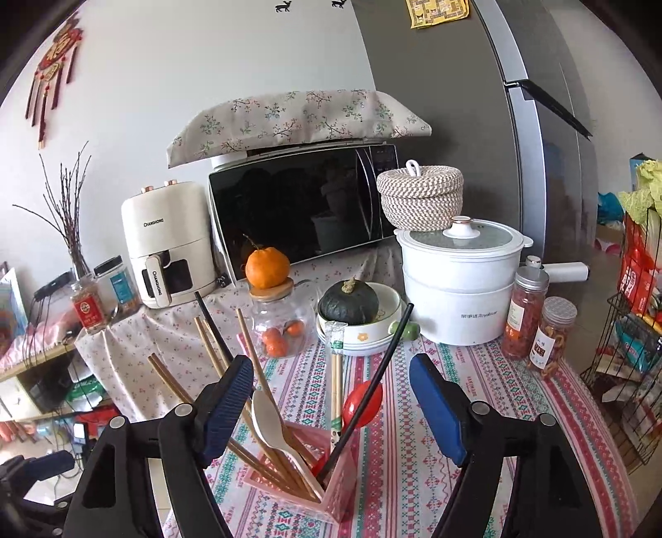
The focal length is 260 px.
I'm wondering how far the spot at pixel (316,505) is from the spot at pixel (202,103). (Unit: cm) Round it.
It's about 99cm.

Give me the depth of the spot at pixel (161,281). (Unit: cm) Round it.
That's 46cm.

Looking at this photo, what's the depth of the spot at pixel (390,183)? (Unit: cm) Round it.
Close to 39cm.

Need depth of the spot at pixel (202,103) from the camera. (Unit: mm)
Roughly 590mm.

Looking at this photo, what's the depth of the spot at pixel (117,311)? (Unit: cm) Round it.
It's roughly 49cm from the lens.

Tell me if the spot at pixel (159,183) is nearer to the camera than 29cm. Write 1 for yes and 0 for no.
0

